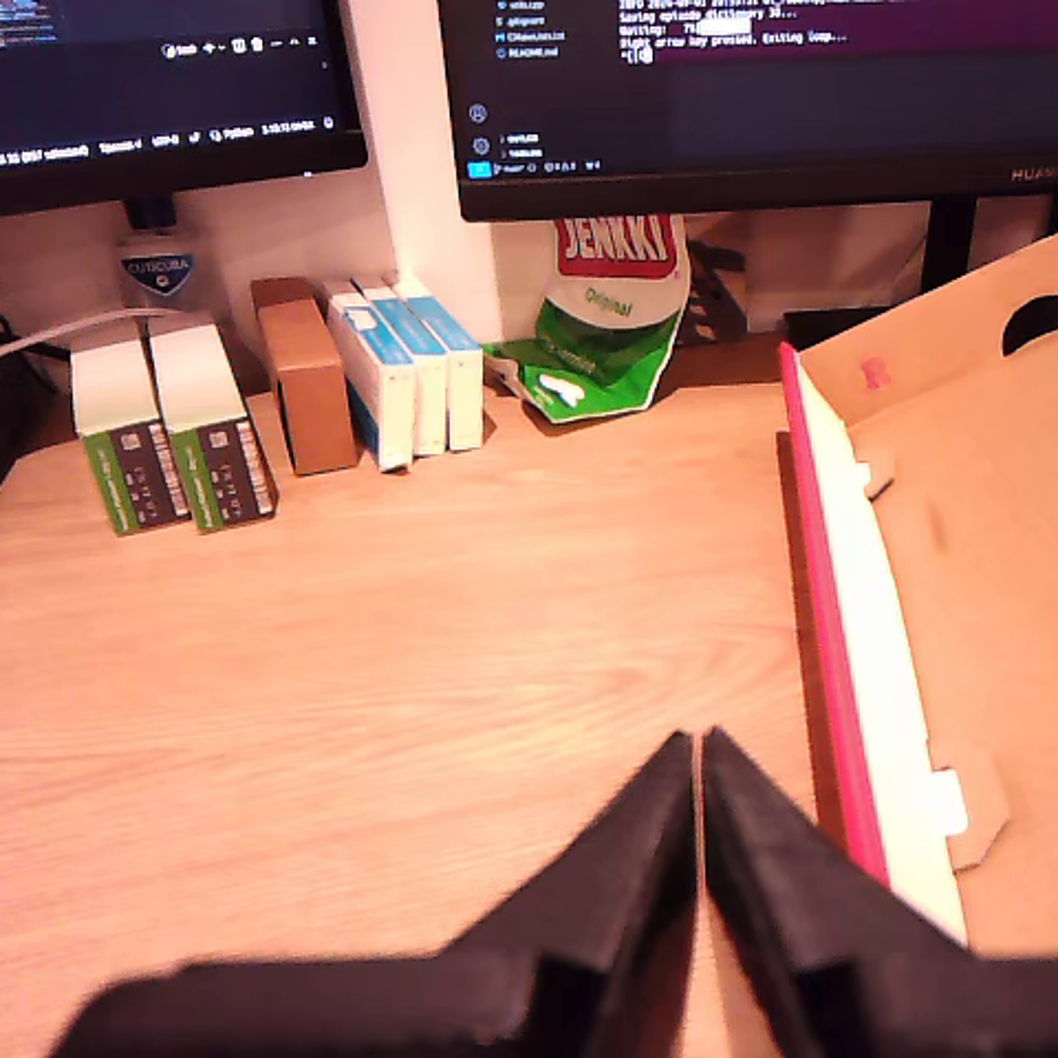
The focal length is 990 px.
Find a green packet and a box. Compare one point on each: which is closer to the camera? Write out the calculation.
Green packet: at (596, 353), depth ~ 56.6 cm
Box: at (303, 364), depth ~ 46.2 cm
Compare the depths: 46.2 < 56.6
Answer: box
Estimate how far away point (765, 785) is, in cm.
11.2
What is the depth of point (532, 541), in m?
0.42
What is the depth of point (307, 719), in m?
0.33
